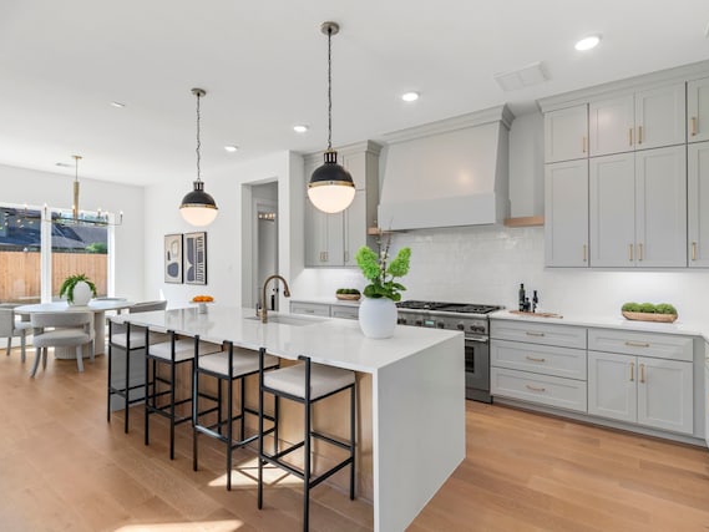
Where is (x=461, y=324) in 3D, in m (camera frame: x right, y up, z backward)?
(1.02, -0.56, -3.78)

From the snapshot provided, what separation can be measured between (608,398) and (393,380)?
231 centimetres

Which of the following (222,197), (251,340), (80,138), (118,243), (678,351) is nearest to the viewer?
(251,340)

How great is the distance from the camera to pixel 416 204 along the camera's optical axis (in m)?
4.14

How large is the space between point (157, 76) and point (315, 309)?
2.89m

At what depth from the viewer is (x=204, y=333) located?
2.52 metres

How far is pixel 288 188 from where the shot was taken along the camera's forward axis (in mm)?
5190

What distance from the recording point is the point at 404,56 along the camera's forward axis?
2825 mm

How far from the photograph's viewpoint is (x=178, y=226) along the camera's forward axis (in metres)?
6.87

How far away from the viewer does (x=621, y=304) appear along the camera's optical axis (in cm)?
351

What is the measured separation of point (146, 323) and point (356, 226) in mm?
2635

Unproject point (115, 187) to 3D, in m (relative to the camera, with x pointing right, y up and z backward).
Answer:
(-4.31, 1.42, -7.17)

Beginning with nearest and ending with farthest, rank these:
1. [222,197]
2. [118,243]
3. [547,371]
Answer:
[547,371]
[222,197]
[118,243]

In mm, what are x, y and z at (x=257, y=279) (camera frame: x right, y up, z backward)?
(-1579, -223, -6459)

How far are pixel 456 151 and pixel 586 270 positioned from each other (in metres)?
1.65

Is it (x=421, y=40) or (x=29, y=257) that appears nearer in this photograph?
(x=421, y=40)

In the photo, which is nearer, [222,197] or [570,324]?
[570,324]

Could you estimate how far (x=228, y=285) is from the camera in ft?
19.8

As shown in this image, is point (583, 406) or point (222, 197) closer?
point (583, 406)

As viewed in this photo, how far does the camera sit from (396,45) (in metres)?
2.68

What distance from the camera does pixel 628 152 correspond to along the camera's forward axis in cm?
322

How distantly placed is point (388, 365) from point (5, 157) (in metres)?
6.48

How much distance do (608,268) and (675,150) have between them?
100 centimetres
